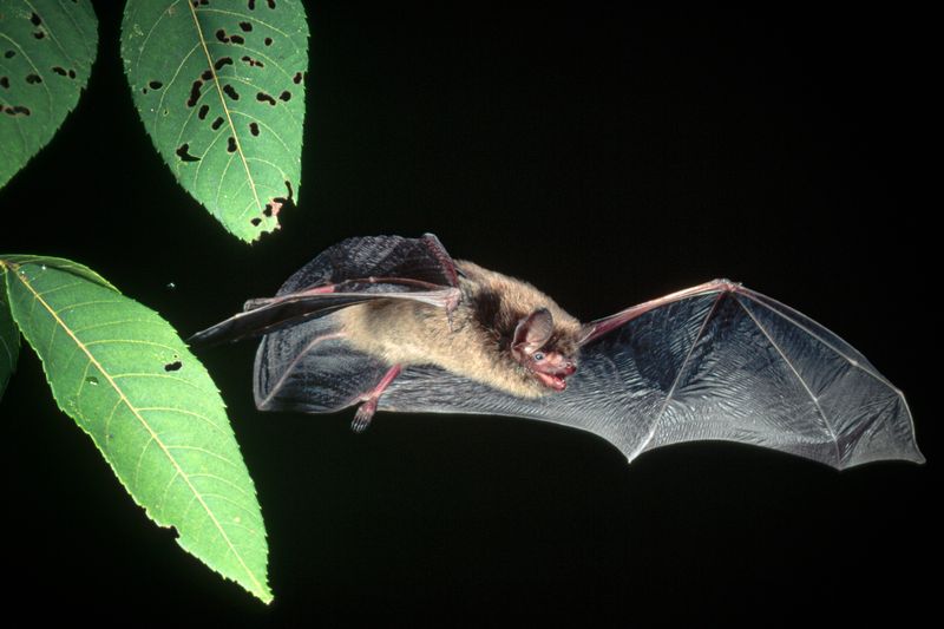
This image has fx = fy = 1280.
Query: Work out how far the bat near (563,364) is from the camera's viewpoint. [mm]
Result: about 271 millimetres
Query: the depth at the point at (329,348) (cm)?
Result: about 28.6 centimetres
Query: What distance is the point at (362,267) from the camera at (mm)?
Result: about 250 millimetres
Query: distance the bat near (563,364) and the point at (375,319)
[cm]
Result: about 4.1 centimetres
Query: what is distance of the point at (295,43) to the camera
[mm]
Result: about 209 millimetres
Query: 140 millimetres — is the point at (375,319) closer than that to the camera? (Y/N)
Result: N
